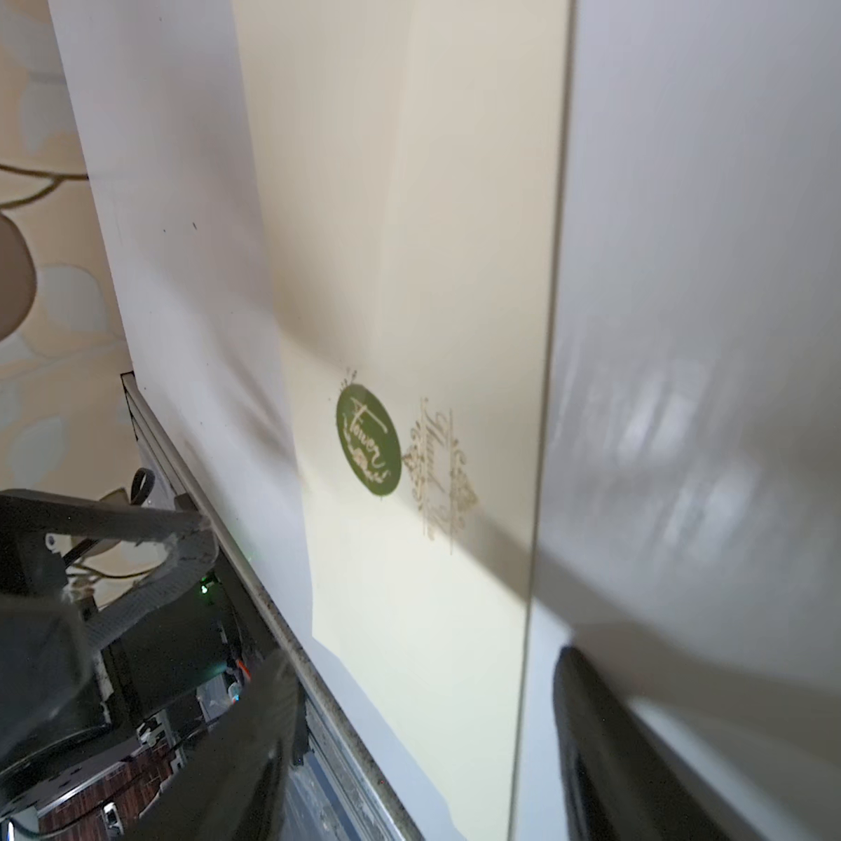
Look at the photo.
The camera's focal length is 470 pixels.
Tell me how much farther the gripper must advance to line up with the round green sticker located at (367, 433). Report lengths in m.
0.056 meters
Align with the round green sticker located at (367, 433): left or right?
left
